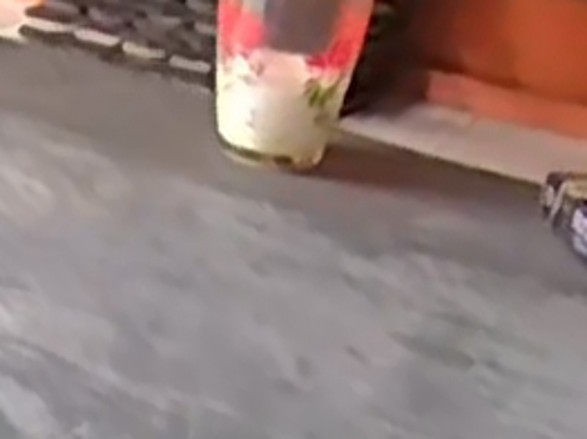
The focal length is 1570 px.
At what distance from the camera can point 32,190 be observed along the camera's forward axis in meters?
0.69

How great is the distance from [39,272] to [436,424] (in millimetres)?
192

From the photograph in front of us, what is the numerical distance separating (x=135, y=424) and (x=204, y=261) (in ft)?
0.28

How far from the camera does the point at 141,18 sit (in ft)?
7.51

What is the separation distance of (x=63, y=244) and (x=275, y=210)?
0.347 ft

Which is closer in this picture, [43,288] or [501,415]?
[501,415]

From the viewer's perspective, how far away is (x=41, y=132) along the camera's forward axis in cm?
67.8

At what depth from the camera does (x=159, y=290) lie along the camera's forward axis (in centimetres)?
67.5

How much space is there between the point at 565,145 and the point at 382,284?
1603mm

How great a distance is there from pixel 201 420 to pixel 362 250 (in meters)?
0.11

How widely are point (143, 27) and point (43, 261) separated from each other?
1.62m

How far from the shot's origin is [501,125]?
2.23m

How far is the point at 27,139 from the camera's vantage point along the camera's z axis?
2.226 ft

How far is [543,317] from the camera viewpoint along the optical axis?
60.5cm

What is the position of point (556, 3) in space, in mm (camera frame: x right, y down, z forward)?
(377, -311, 2284)

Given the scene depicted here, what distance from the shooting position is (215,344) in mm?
670

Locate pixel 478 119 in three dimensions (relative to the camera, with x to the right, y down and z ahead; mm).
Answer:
(261, -142, 2241)

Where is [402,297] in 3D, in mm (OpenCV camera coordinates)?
(43, 31, 627)

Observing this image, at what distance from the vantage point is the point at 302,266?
0.64 metres

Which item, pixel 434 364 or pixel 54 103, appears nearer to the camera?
pixel 434 364
